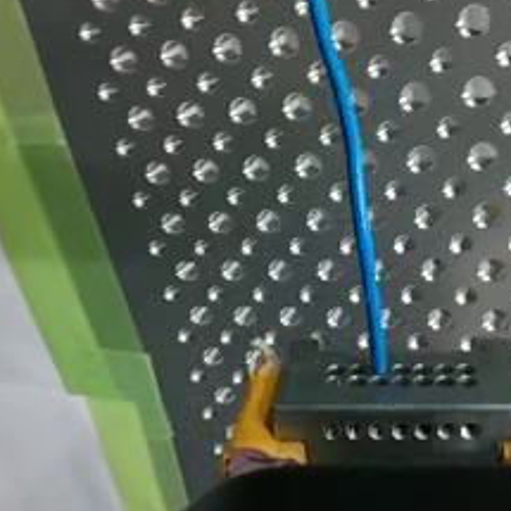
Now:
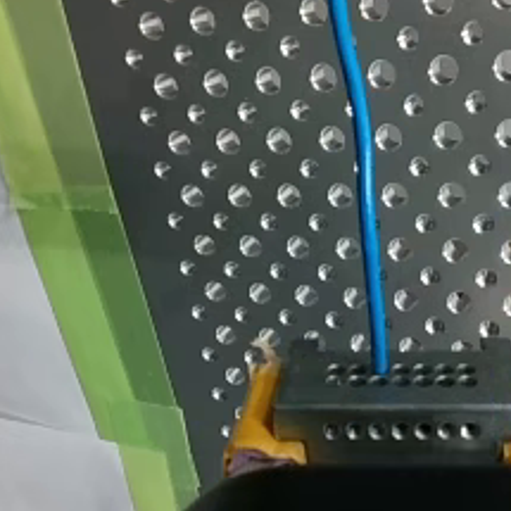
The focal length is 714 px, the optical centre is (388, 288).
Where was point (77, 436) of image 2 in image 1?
[44, 391]
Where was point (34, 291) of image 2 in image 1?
out of view
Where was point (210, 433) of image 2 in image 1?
[180, 379]
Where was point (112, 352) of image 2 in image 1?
[72, 299]
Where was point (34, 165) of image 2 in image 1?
out of view
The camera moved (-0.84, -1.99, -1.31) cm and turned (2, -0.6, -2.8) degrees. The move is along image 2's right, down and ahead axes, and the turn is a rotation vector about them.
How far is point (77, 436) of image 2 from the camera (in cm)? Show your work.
Match in image 1: (44, 391)
Lens distortion: small
With the camera's turn undone = (44, 391) rotated by (-2, 0.6, 2.8) degrees = (46, 399)
Shift in y = 399 - 436 = -37 px
Pixels from centre = 399 - 288 = 111 px
Depth = (focal length × move down - pixels from centre × move ahead) / shift = (714 × (-1.99) - 111 × (-1.31)) / (-37) = (-1420.86 - (-145.41)) / (-37) = -1275.45 / (-37) = 34.5 cm
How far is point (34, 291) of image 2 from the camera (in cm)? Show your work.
Match in image 1: out of view, so can't triangulate
Depth ≈ 31.8 cm
